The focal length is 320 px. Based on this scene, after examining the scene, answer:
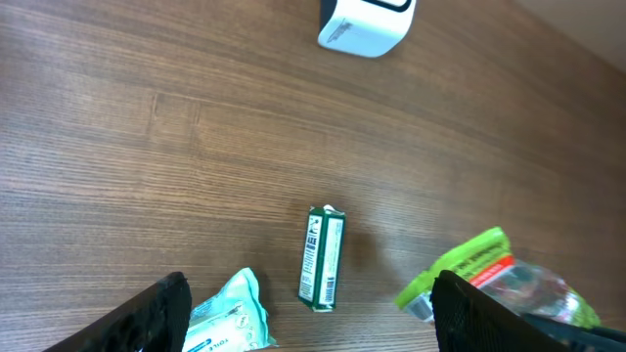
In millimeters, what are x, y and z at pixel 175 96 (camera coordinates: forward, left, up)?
(283, 124, 72)

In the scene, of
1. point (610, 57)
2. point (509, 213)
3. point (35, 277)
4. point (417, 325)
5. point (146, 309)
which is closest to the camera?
point (146, 309)

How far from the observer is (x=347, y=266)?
358 mm

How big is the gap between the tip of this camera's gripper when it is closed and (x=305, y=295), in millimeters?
235

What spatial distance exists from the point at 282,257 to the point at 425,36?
339 millimetres

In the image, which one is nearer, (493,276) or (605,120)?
(493,276)

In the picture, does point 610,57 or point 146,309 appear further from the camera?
point 610,57

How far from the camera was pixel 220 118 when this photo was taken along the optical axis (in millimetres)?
300

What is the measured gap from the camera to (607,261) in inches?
24.45

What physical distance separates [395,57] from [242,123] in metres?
0.216

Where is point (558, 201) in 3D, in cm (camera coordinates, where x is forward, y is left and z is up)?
(55.1, -42.7, -4.4)

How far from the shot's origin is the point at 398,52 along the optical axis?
1.309 feet

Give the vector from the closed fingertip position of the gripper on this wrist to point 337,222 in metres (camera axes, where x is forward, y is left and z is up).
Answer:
(0.220, -0.024, -0.012)

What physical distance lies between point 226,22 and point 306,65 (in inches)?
3.54

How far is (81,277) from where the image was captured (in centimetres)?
24.9

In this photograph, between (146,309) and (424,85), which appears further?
(424,85)

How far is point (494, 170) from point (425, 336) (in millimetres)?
260

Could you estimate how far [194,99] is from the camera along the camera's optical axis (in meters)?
0.290

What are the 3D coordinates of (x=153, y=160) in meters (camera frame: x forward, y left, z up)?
(0.274, 0.140, 0.014)

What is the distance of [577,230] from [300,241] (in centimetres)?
55.4

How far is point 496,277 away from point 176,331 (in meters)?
0.266

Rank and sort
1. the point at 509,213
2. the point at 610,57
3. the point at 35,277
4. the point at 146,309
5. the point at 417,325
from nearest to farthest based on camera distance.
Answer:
1. the point at 146,309
2. the point at 35,277
3. the point at 417,325
4. the point at 509,213
5. the point at 610,57

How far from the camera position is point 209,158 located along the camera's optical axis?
0.967 feet

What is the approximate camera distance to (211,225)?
0.294 meters

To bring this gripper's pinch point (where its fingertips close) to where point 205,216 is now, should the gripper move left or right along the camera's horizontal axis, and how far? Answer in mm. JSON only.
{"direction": "left", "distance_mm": 99}

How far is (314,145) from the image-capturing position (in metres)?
0.343

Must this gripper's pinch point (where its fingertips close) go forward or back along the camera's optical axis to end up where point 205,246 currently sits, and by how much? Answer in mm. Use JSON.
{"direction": "forward", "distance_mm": 196}
